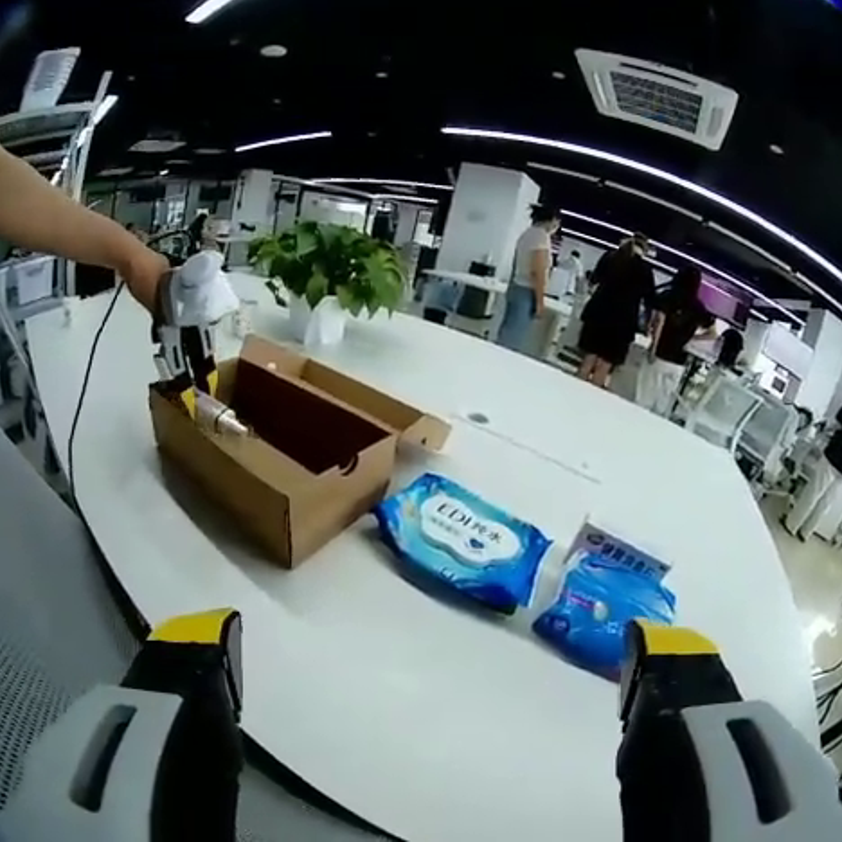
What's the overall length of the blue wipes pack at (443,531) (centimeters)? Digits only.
16.6

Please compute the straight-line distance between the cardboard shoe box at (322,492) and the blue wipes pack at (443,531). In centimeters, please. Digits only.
12.6

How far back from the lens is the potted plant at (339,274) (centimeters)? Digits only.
75.8

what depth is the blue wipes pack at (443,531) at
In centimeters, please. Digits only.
37.2

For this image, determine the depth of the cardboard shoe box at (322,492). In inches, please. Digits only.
12.7

